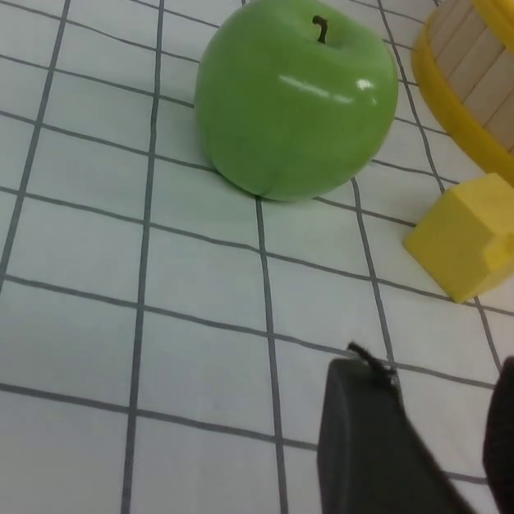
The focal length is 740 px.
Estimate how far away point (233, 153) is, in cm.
28.7
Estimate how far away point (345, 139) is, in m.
0.271
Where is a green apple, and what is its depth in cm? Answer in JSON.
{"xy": [296, 81], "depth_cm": 26.3}
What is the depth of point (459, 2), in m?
0.398
